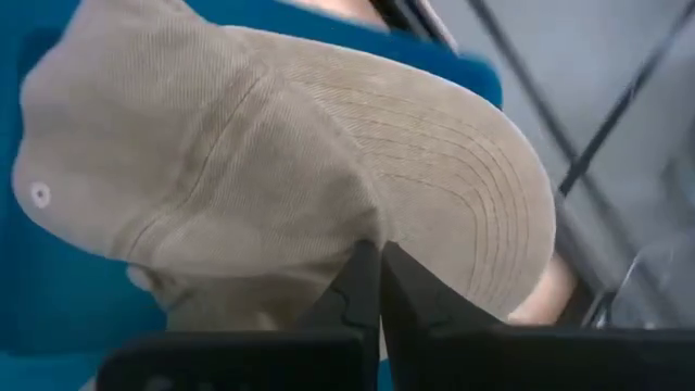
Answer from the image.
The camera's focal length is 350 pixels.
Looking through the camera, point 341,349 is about 3.4 centimetres away.
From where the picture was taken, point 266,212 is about 11.1 centimetres away.
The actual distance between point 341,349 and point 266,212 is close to 8.1 centimetres.
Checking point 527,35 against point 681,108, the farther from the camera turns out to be point 681,108.
